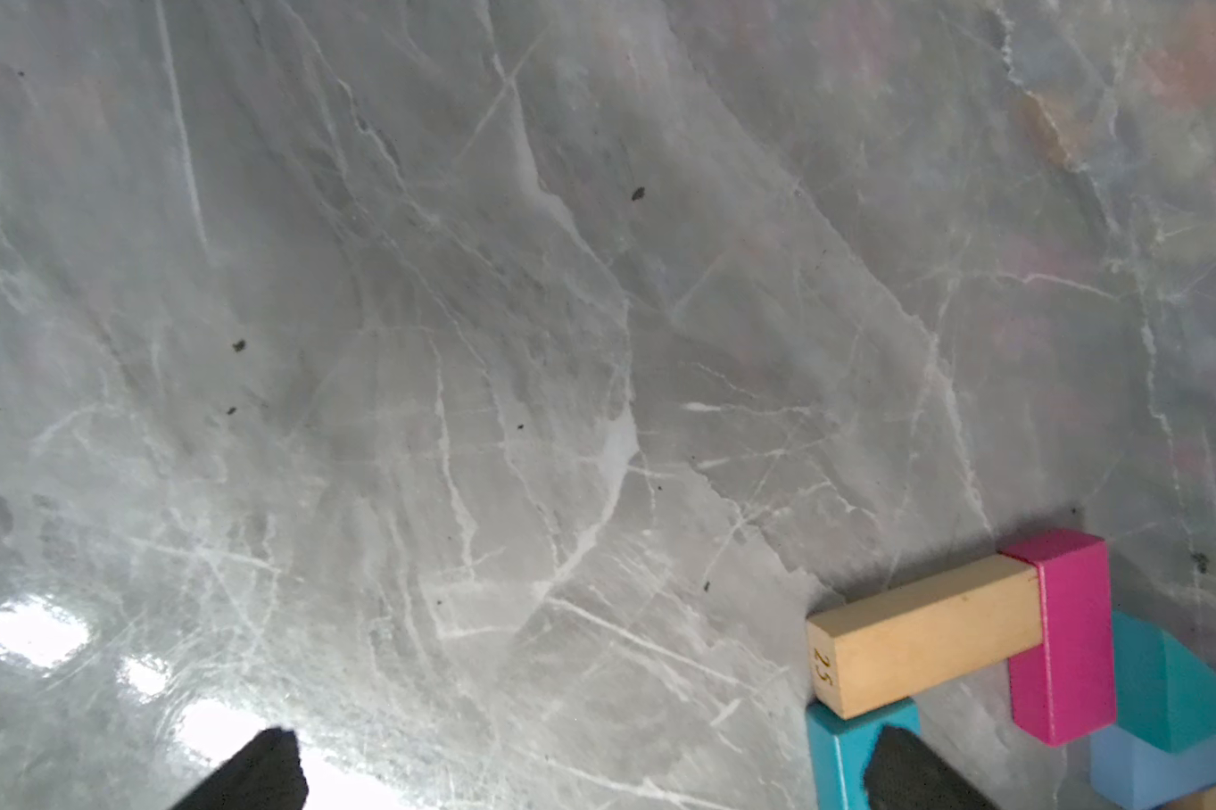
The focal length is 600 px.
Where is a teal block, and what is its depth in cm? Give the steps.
Pixel: (1179, 703)
Opposite edges: (1127, 731), (1191, 653)
Size in the image = √((1191 - 1127)² + (731 - 653)²) = 101 px
Actual size ≈ 3.2 cm
Depth = focal length · actual size / size in the image = 600 · 3.2 / 101 = 19.0 cm
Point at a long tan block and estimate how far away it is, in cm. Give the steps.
Pixel: (947, 625)
Opposite edges: (812, 673), (1039, 597)
Size in the image = √((1039 - 812)² + (673 - 597)²) = 239 px
Actual size ≈ 7.8 cm
Depth = focal length · actual size / size in the image = 600 · 7.8 / 239 = 19.6 cm
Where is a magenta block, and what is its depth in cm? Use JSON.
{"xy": [1061, 673], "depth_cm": 19.5}
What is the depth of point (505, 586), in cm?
15.9
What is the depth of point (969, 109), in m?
0.185
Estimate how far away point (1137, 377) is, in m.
0.212
